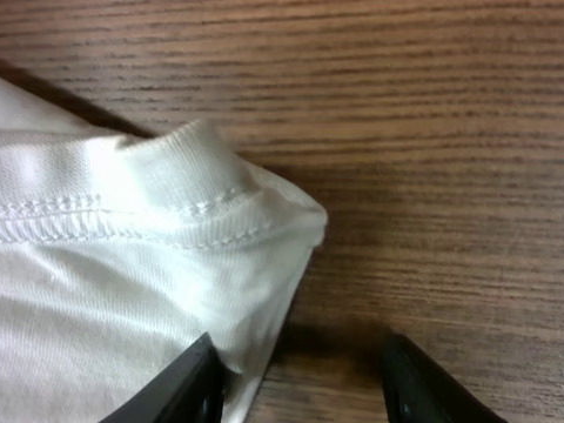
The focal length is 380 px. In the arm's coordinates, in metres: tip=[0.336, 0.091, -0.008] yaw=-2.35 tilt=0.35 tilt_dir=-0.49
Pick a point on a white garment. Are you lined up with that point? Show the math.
White garment: pixel (128, 242)
Going straight down, the gripper lands at: (312, 341)
Gap right in the image ~ -0.046 m
Gap up in the image ~ 0.026 m
Image right, in the arm's axes = (cos(yaw), sin(yaw)) = (cos(-2.35), sin(-2.35)) = (-0.703, -0.711)
Image up, in the arm's axes = (-sin(yaw), cos(yaw)) = (0.711, -0.703)
Move = gap right * image right + gap up * image up = -0.046 * (-0.703, -0.711) + 0.026 * (0.711, -0.703) = (0.051, 0.014) m
Target = tip + move = (0.336, 0.091) + (0.051, 0.014) = (0.387, 0.105) m
Distance to move = sqrt(0.051**2 + 0.014**2) = 0.053 m
Lined up (within 0.02 m)? 0.053 >= 0.02, so no
